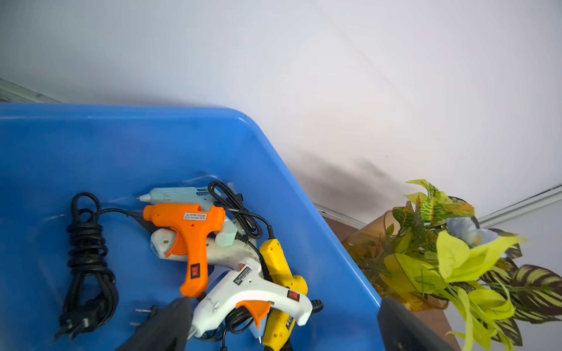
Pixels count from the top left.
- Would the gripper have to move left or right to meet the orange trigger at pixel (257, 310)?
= left
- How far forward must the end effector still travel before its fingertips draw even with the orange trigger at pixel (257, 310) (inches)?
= 3.0
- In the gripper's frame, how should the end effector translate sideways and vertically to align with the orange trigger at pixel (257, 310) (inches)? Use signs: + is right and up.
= -1.0, -4.7
